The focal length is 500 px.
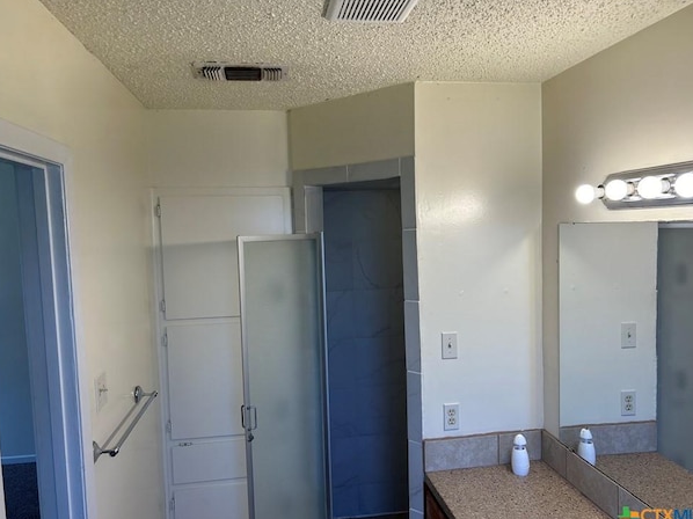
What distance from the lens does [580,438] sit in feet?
6.78

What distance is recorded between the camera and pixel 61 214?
1.50 metres

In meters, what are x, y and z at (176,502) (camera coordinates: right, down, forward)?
(-0.94, 1.34, 2.76)

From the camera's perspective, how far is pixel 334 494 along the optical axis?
3.46 m

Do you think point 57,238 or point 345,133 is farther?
point 345,133

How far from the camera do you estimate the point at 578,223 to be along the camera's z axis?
81.7 inches

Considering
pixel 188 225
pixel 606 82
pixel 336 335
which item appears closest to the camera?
pixel 606 82

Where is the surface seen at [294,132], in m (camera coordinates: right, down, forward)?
(-0.27, -0.68, 2.68)

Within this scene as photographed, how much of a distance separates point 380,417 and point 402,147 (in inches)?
79.0

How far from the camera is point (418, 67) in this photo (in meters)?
2.05

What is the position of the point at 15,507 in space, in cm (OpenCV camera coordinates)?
(-151, 113, 229)

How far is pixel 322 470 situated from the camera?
2683 millimetres

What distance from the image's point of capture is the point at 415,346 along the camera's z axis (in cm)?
228

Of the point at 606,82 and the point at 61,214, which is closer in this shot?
the point at 61,214

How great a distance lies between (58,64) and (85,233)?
20.6 inches

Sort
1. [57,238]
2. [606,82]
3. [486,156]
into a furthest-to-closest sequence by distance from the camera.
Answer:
[486,156] → [606,82] → [57,238]

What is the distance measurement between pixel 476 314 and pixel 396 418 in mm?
1480

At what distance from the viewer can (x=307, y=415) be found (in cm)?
264

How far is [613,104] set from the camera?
186 cm

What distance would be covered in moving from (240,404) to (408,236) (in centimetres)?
138

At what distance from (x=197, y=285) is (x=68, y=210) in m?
1.25

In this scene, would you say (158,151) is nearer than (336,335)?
Yes

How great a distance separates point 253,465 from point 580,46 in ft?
7.70
